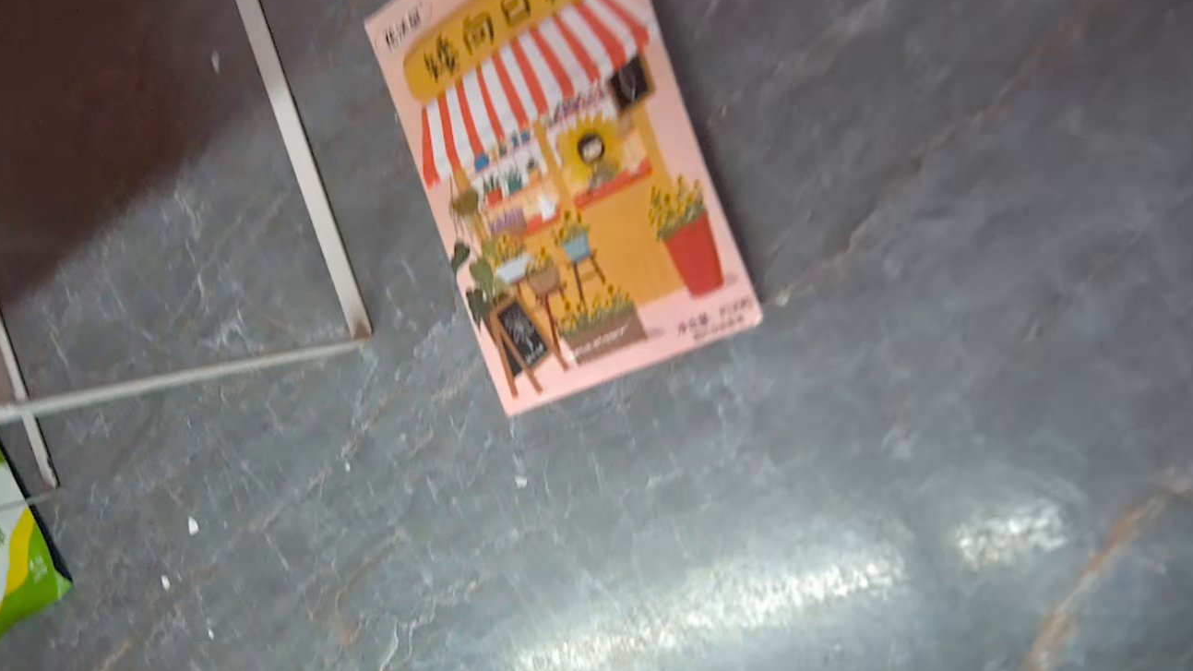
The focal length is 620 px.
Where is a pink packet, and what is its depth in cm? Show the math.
Pixel: (562, 136)
Endpoints: (418, 174), (677, 84)
Size in pixels = √((677 − 418)² + (174 − 84)²) = 274 px
Physical size ≈ 11.3 cm
Distance from the camera = focal length × physical size ÷ size in pixels = 620 × 11.3 ÷ 274 = 25.6 cm
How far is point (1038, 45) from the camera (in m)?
0.186
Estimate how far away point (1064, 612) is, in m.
0.203
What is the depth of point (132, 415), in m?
0.377
